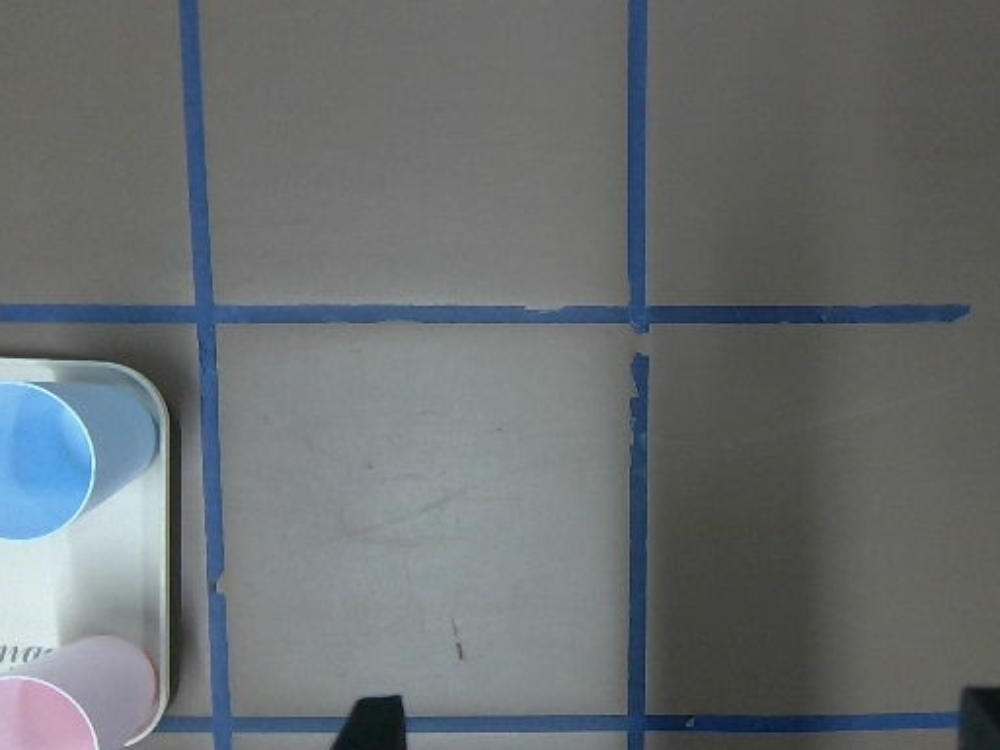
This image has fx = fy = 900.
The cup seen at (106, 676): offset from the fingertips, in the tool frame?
Left by 27.8 cm, down by 13.0 cm, forward by 29.8 cm
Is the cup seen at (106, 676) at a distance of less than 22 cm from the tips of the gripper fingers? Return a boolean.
False
